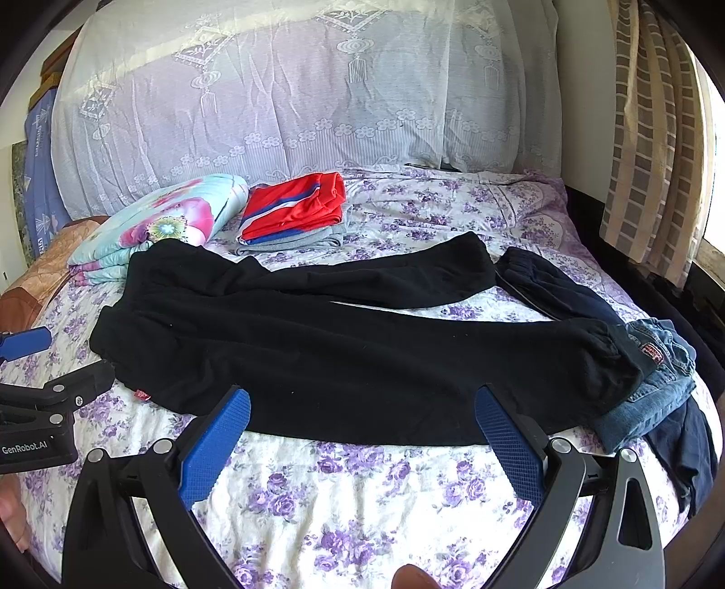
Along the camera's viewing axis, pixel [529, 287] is 0.411 m out.
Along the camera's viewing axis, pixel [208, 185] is 0.597 m out.
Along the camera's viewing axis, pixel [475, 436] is 0.223 m out.
